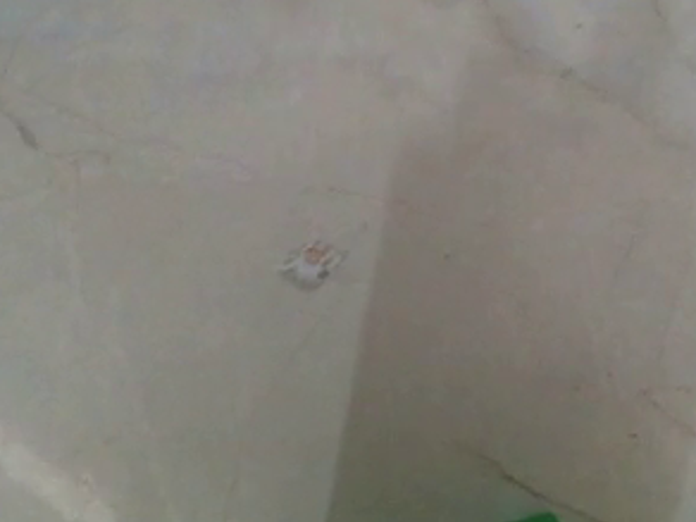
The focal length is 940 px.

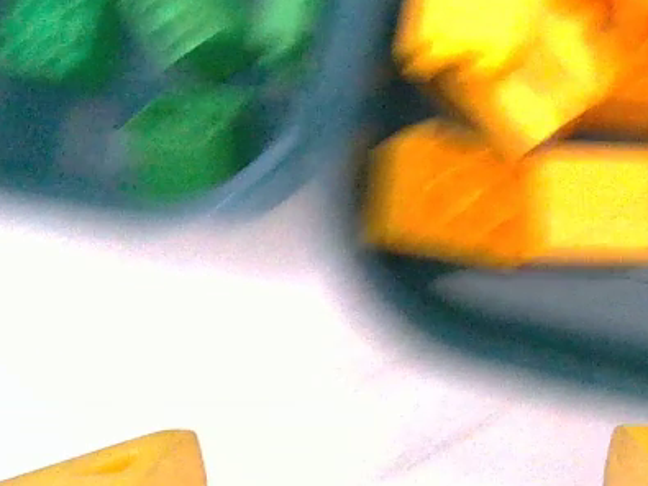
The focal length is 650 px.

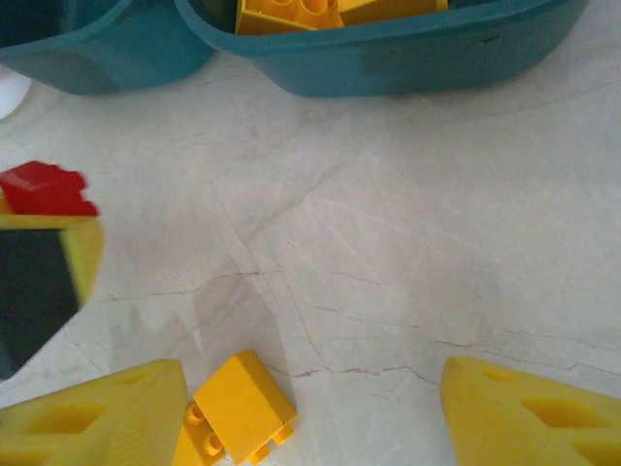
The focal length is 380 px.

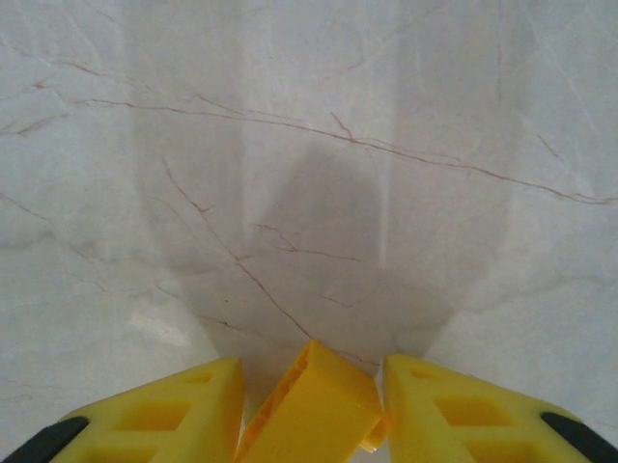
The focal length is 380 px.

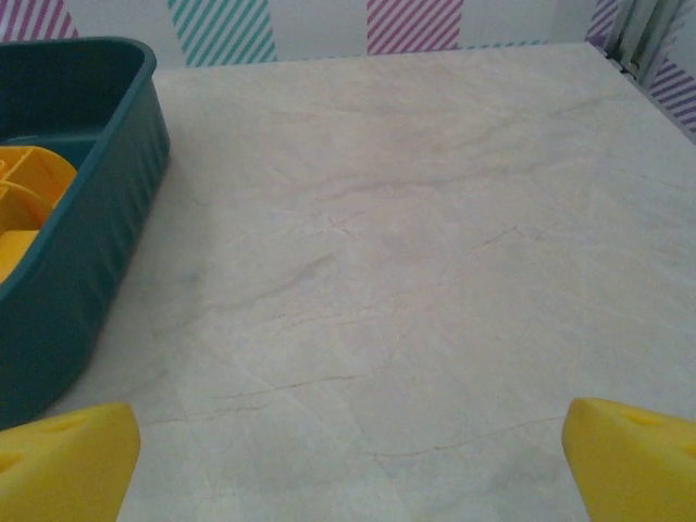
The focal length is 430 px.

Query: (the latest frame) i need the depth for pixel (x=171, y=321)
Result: About 20.2 centimeters
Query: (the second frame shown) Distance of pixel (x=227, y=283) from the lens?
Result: About 23.3 centimeters
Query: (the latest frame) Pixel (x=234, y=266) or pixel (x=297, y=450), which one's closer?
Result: Pixel (x=297, y=450)
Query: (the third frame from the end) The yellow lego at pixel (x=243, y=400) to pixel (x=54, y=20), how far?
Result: About 28.0 centimeters
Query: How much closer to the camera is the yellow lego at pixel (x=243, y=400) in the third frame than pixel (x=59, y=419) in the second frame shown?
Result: 6.8 centimeters
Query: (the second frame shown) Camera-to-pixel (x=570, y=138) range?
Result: About 19.6 centimeters
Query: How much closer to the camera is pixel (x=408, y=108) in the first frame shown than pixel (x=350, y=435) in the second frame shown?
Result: 10.3 centimeters
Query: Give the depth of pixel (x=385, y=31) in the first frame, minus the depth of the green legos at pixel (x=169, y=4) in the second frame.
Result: -10.4 centimeters
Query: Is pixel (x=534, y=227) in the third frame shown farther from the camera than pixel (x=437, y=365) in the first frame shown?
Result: Yes
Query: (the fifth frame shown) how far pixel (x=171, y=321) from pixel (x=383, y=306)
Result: About 10.1 centimeters
